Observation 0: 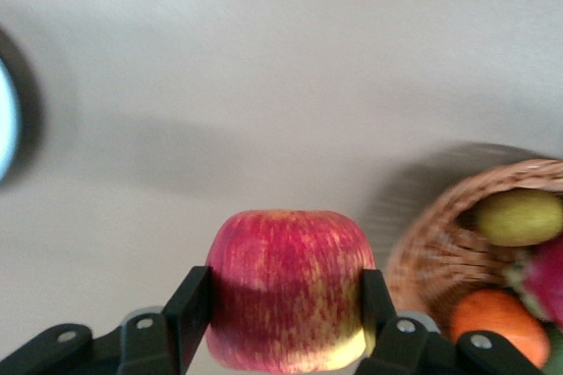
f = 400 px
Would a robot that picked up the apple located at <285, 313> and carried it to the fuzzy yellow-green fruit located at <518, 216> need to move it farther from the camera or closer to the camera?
Farther.
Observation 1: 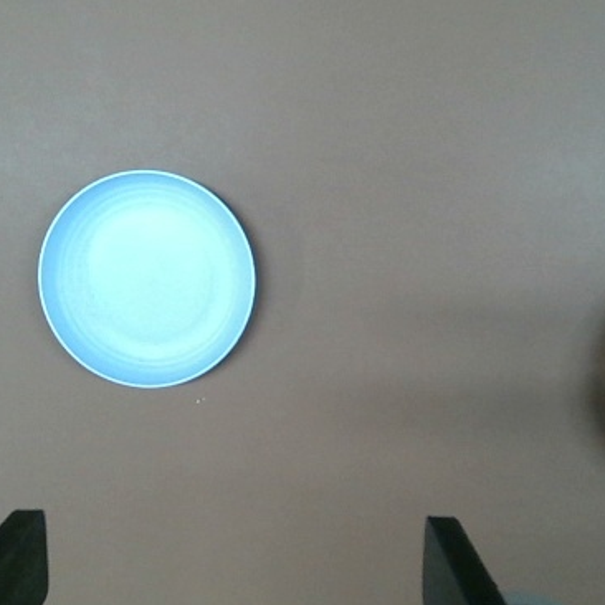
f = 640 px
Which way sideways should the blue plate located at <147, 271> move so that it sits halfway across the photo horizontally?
Right.
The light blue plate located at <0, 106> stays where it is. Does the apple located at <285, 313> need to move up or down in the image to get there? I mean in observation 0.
Up.
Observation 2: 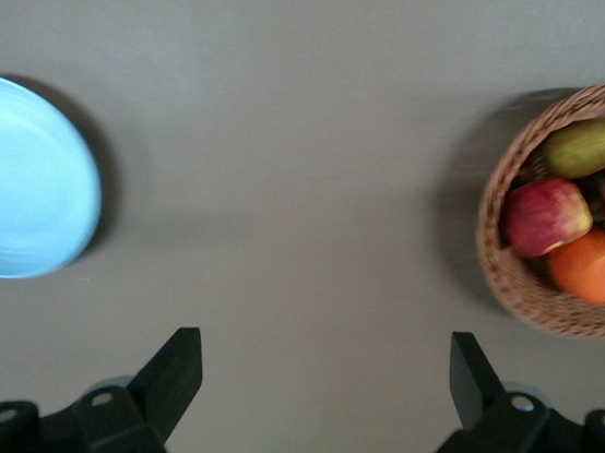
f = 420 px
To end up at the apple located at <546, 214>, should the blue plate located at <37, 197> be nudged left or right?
Right.
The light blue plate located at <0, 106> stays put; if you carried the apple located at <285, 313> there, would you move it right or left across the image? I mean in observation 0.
Left.
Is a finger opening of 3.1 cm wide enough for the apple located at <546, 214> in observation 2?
No.
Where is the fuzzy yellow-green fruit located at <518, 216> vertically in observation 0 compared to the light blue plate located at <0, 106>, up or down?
Down.
